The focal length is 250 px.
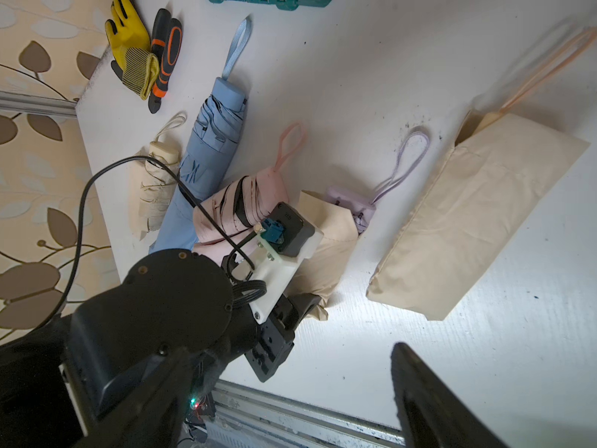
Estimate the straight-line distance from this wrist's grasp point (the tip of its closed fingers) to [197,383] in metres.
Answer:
0.09

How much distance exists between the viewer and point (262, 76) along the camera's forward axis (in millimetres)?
318

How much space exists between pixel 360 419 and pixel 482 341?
0.18 m

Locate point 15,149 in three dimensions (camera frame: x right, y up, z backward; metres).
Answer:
(-0.753, 0.183, -0.618)

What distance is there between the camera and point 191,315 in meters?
0.14

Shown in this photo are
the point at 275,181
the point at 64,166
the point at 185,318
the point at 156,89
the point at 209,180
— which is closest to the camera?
the point at 185,318

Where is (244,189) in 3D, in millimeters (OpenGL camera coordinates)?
(-73, 44, -332)

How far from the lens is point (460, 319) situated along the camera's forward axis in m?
0.25

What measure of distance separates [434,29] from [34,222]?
0.93 metres

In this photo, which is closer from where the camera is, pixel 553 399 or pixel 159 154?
pixel 553 399

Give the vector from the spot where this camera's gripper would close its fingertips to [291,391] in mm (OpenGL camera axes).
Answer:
(-7, -191, -294)

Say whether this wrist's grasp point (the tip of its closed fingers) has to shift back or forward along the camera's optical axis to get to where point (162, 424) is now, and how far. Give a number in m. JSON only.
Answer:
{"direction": "back", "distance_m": 0.018}

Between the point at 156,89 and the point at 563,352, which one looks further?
the point at 156,89

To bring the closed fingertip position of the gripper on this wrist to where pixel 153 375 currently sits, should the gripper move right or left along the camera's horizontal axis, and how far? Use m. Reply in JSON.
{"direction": "left", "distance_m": 0.043}

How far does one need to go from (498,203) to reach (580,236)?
71 millimetres

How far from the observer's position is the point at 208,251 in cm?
37.1

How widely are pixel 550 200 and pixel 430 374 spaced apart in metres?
0.20

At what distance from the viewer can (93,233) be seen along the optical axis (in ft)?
2.39

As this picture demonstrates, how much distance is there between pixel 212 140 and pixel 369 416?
0.39 m

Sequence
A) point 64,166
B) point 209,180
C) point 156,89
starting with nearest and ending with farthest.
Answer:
point 209,180 → point 156,89 → point 64,166

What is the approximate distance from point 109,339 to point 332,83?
0.28 m

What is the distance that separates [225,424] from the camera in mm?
506

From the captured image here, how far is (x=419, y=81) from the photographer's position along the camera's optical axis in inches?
9.11

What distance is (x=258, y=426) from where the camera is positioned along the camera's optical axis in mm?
446

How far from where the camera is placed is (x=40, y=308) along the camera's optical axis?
618 millimetres

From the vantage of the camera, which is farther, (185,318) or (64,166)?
(64,166)

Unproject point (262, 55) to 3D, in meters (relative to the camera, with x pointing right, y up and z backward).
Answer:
(-0.047, 0.200, -0.314)
